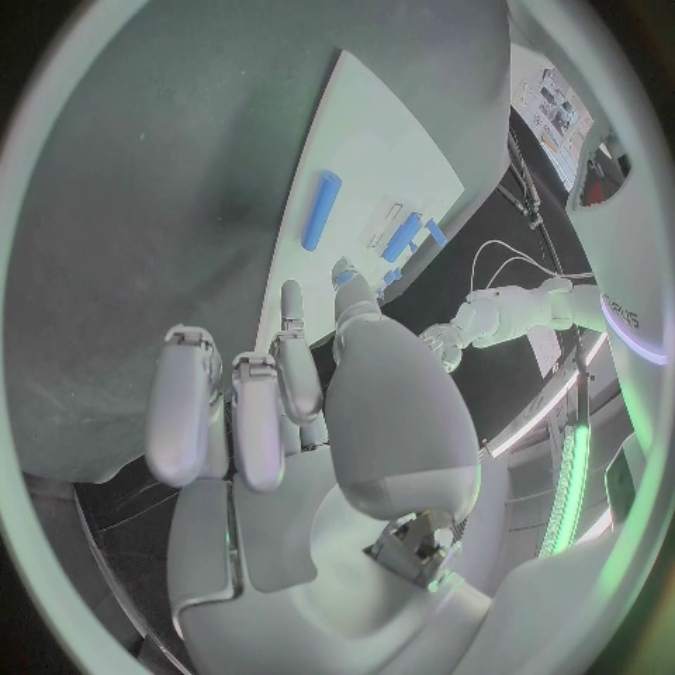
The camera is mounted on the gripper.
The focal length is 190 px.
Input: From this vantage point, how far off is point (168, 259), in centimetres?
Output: 8.2 centimetres
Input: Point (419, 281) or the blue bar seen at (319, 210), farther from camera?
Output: point (419, 281)
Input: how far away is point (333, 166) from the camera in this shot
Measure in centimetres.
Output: 10.7 centimetres
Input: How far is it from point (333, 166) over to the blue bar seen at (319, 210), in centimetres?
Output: 2.7 centimetres
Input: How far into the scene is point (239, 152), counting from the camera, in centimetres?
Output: 6.9 centimetres
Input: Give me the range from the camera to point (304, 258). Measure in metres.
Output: 0.170 metres
